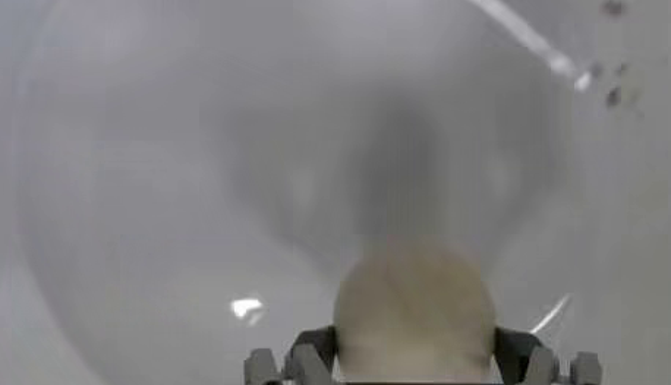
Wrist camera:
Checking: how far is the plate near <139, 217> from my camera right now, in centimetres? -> 27.6 cm
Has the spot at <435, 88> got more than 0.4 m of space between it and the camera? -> no
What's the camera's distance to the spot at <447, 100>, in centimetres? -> 28.1 cm
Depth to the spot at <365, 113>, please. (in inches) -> 11.0 in
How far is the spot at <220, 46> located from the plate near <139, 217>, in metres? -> 0.104 m
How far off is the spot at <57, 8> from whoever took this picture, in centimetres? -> 27.9 cm
